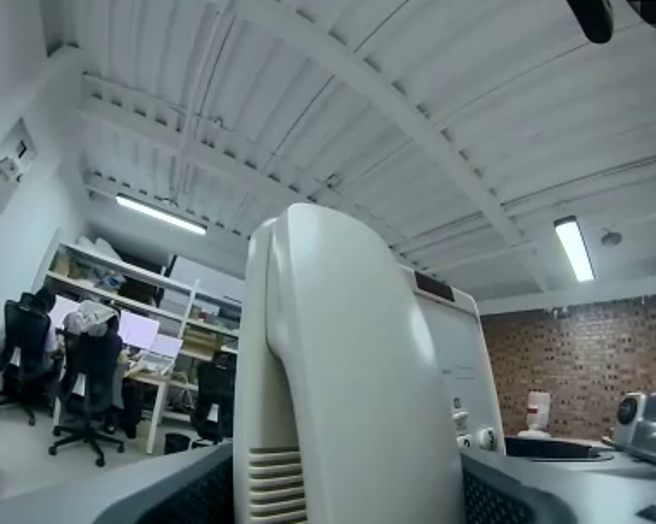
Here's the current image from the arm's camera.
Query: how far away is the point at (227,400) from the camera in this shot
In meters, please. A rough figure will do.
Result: approximately 2.0 m
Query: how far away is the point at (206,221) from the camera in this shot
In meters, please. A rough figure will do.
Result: approximately 3.7 m
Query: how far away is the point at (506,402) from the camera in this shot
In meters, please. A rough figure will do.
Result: approximately 2.6 m
